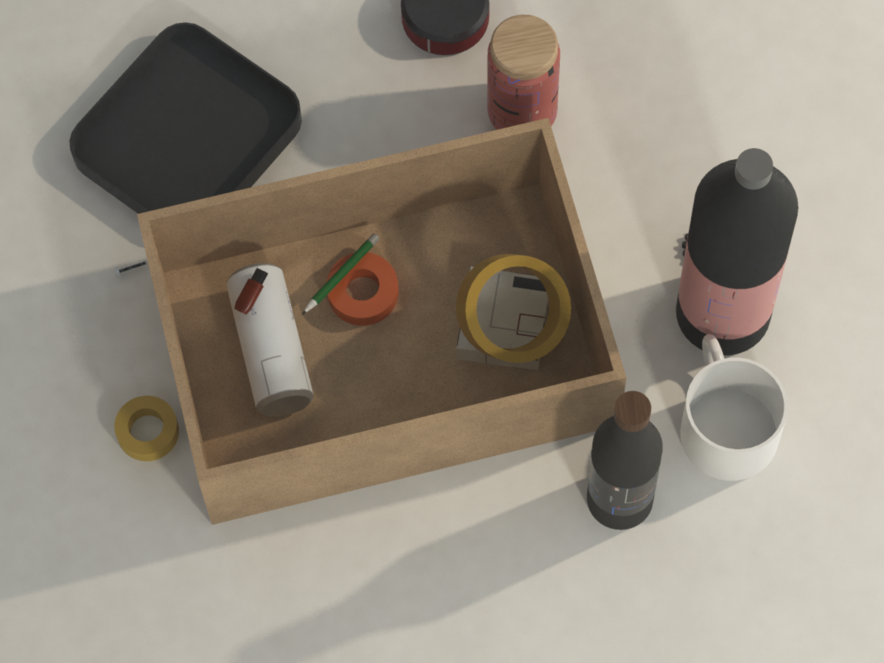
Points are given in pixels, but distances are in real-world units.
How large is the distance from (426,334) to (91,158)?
1.206ft

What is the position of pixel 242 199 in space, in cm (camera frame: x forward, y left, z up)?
(237.0, 17.8, 11.8)

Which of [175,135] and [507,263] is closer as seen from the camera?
[507,263]

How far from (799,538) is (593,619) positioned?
200 millimetres

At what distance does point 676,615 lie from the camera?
2.341 metres

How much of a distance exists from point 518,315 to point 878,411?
0.338m

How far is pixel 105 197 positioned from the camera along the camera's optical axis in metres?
2.505

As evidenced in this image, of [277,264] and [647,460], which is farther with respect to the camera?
[277,264]

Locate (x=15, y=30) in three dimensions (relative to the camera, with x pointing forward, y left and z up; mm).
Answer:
(2574, 414, 292)

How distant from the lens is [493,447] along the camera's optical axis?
237.8 centimetres

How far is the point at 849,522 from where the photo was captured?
2371 millimetres

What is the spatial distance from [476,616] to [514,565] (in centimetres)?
5.8

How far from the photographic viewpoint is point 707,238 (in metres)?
2.228

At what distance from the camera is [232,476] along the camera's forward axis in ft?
7.479

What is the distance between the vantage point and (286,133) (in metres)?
2.501

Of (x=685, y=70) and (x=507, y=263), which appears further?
(x=685, y=70)

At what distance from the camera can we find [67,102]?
2543 mm
